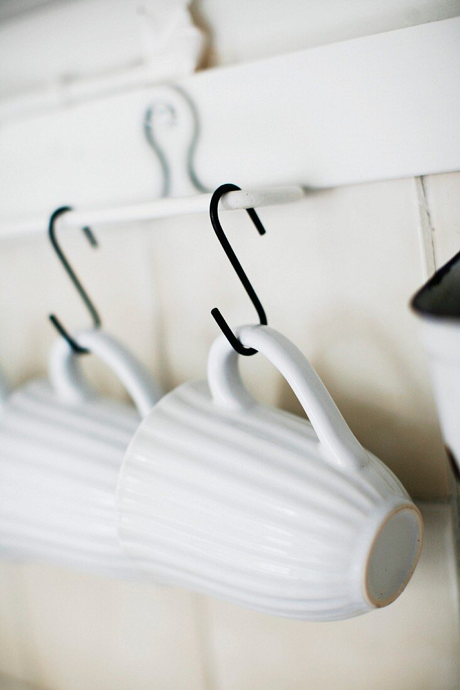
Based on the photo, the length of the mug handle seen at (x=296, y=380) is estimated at 6.2 cm.
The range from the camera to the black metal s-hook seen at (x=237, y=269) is 31.0 cm.
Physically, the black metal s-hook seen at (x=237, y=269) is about 5.7 cm in length.
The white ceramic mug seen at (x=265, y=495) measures 7.6 cm across.
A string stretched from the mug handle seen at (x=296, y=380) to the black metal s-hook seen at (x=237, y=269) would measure 4.3 cm.
